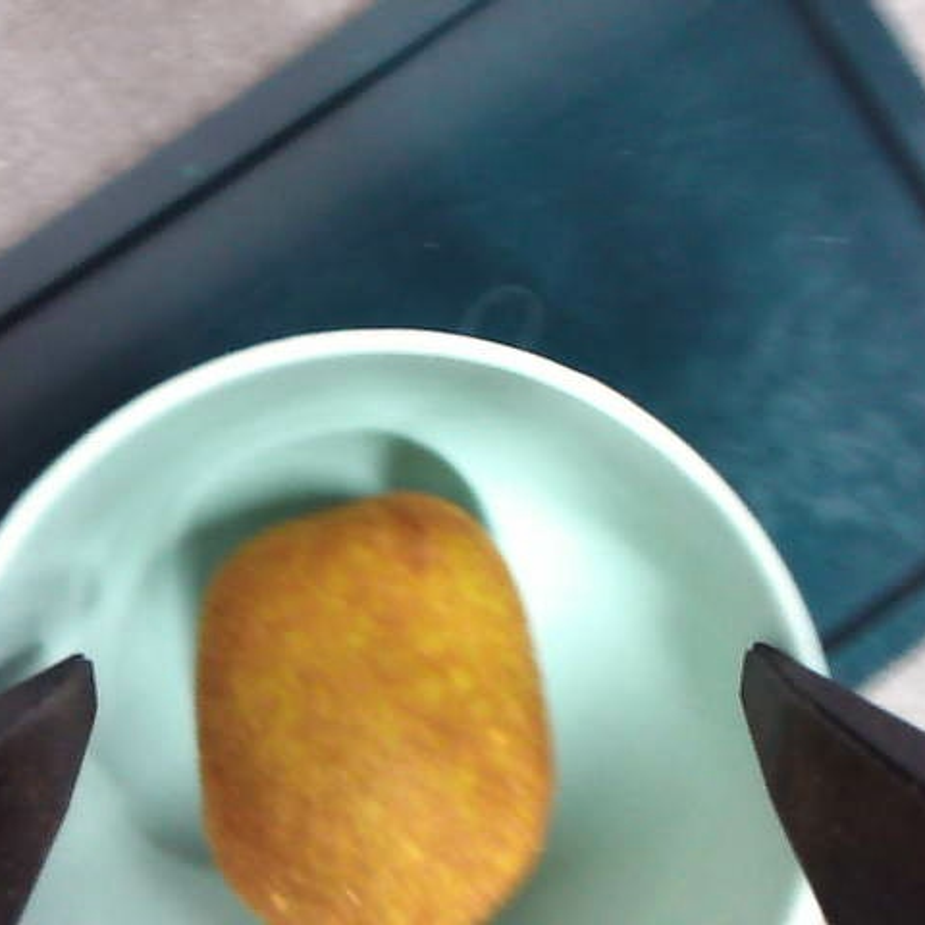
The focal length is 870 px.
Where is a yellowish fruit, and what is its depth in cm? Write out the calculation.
Position in the image: (372, 704)
Opposite edges: (197, 708), (544, 708)
Span in the image = 544 - 197 = 347 px
Actual span ≈ 5.4 cm
Depth = focal length × actual span / span in the image = 870 × 5.4 / 347 = 13.5 cm
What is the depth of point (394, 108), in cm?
17.3
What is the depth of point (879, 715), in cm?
9.9
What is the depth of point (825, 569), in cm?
17.7
